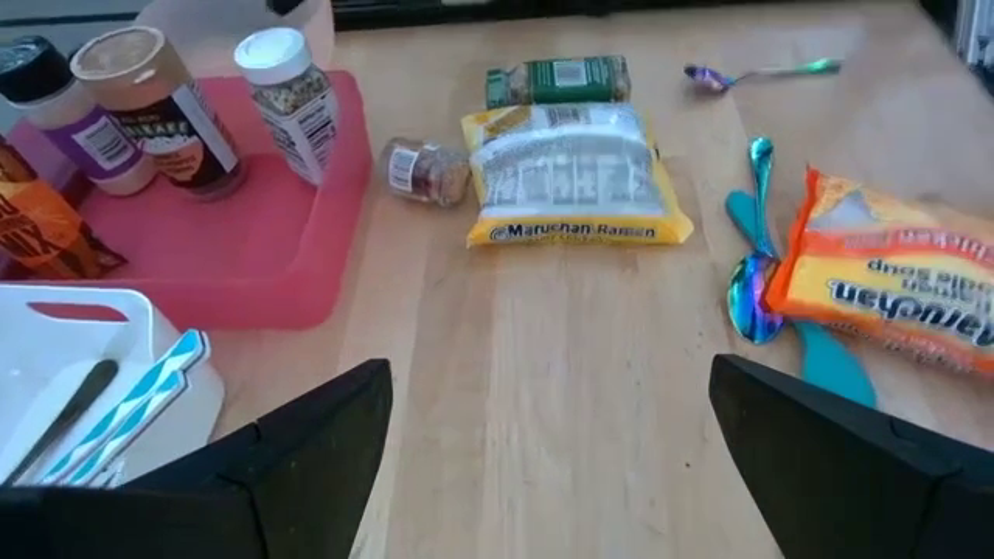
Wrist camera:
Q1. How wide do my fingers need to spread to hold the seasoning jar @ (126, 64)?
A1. ~5.6 centimetres

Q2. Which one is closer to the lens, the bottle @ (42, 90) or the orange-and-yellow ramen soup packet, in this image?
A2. The orange-and-yellow ramen soup packet

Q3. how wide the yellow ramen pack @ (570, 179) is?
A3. ~13.2 centimetres

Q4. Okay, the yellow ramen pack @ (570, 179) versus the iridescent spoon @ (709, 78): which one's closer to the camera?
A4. The yellow ramen pack

